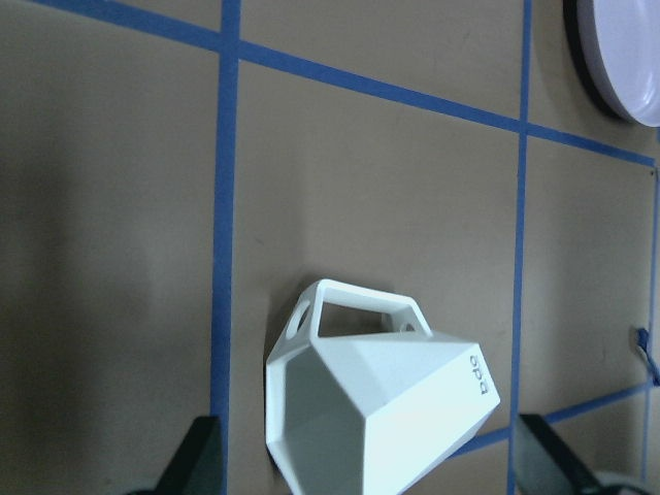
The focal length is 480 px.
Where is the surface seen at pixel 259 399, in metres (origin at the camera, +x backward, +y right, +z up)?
(-0.246, -0.039, -0.079)

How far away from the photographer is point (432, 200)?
0.31m

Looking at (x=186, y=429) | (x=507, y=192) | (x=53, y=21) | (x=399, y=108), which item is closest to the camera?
(x=53, y=21)

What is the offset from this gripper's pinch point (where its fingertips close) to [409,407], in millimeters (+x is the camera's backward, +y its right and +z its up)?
(-46, 21, -11)

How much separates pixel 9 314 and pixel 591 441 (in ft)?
1.56

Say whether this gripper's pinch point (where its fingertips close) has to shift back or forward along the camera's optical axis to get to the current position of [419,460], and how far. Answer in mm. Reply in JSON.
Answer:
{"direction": "forward", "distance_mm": 48}

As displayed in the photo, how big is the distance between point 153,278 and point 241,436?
0.303 ft

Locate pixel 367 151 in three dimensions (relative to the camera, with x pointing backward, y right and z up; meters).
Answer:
(-0.282, 0.020, 0.057)

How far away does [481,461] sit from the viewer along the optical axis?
352 mm

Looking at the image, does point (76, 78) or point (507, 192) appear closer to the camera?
point (76, 78)

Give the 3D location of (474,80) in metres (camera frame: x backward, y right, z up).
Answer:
(-0.335, 0.098, 0.117)

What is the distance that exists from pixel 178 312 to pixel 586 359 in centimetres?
37.6

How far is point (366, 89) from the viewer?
28.0 centimetres

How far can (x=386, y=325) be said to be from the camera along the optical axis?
0.954 feet

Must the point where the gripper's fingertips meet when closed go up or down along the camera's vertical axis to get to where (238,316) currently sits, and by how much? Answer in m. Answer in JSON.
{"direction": "up", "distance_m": 0.024}

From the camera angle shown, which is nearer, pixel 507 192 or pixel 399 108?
pixel 399 108

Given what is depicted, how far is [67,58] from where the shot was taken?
193mm

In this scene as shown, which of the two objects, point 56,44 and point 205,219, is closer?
point 56,44

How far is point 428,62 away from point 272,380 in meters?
0.22

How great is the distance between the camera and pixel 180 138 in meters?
0.22

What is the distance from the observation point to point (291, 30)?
9.86 inches

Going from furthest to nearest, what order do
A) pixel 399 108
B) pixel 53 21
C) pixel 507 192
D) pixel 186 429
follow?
pixel 507 192
pixel 399 108
pixel 186 429
pixel 53 21

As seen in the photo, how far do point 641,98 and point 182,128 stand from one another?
0.45 m

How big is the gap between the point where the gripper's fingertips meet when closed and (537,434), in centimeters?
5.4

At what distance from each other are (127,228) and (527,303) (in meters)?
0.30

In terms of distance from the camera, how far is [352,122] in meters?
0.28

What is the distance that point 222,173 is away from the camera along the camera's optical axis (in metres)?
0.23
